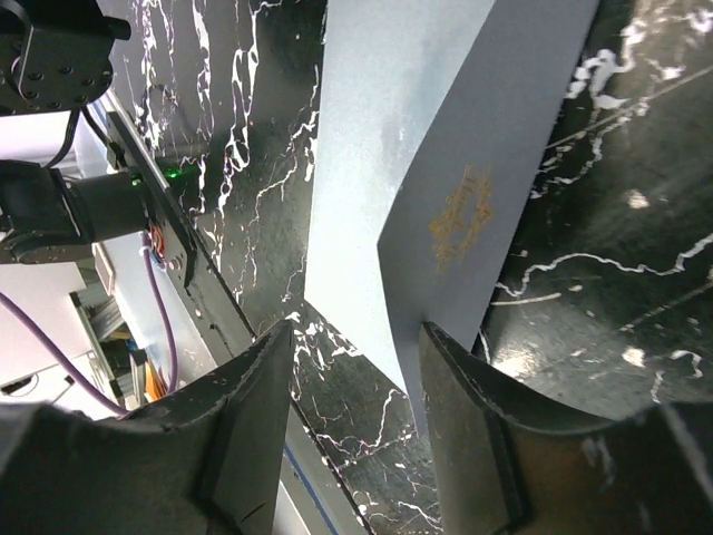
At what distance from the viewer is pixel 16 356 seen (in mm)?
1897

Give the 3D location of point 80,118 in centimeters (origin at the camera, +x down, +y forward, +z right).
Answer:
(-21.4, 60.2, -39.1)

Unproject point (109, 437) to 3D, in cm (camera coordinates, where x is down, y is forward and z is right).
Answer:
(1.6, 4.3, -2.5)

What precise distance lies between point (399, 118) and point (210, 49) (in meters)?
0.168

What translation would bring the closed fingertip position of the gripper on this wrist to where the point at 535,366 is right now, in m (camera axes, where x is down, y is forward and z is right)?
(0.016, 0.013, 0.067)

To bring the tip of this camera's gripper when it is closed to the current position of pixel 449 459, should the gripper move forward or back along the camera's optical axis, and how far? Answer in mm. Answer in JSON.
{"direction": "back", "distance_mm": 51}

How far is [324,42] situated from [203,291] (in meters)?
0.300

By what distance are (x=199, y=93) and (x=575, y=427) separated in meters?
0.315

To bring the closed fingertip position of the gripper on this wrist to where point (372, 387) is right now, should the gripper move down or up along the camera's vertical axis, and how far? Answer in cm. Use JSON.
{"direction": "down", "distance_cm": 4.8}

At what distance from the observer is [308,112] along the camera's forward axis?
21.6 centimetres

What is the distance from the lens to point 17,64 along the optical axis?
20.3 cm

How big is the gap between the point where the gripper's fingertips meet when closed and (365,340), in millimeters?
91

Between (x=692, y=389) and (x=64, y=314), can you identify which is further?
(x=64, y=314)

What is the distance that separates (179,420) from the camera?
0.068 meters

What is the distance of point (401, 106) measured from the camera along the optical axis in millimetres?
167

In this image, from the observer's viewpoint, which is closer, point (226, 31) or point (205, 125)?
point (226, 31)

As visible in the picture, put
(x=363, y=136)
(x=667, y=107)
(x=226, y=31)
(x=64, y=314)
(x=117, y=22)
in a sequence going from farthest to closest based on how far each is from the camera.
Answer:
(x=64, y=314)
(x=226, y=31)
(x=117, y=22)
(x=363, y=136)
(x=667, y=107)

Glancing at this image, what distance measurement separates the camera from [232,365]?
103 mm

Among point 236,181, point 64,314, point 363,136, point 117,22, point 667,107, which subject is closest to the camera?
point 667,107

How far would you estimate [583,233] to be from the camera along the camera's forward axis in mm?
134

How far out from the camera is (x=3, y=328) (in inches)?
71.65

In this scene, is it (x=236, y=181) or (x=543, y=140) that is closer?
(x=543, y=140)

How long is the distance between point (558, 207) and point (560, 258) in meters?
0.017

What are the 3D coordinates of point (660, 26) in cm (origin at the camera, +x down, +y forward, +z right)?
(-5.9, 10.3, 7.1)

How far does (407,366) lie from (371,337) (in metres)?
0.073

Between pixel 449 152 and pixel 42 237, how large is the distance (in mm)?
382

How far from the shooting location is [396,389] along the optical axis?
238 mm
